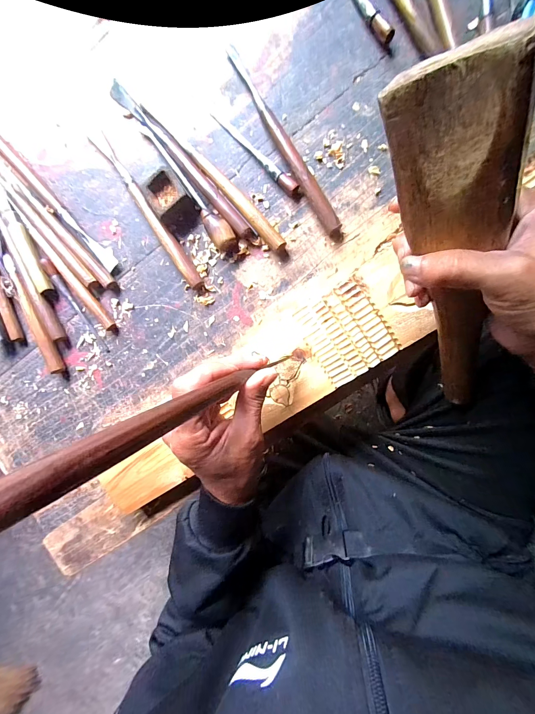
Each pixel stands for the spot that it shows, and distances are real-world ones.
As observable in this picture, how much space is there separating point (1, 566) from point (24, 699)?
19.48 inches

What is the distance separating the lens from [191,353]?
391mm

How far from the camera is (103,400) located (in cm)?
41.5

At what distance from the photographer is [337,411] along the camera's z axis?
2.727ft

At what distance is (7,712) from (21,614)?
1.305 ft

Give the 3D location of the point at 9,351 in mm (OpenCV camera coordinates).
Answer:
(-372, -8, 430)

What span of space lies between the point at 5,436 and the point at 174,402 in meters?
0.441

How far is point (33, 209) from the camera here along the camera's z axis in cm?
40.2

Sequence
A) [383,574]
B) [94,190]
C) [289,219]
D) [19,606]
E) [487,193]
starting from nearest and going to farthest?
[487,193] < [383,574] < [289,219] < [94,190] < [19,606]

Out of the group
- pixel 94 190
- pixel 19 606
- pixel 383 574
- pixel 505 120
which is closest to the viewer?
pixel 505 120

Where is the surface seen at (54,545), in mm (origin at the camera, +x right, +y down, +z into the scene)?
(-312, 276, 439)

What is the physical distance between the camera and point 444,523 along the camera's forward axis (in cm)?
35.0

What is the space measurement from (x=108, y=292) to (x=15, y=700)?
1626mm

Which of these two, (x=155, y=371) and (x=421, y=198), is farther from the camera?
(x=155, y=371)

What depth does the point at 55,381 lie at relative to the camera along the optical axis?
1.395 feet

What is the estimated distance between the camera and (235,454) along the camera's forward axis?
0.248 metres

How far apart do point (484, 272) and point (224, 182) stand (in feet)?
1.009

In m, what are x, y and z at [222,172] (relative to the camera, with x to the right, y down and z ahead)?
(-0.055, -0.228, 0.369)

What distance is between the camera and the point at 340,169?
349 millimetres

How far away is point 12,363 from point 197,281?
1.015 feet

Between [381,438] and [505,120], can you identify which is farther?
[381,438]

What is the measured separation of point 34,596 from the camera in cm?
101.3
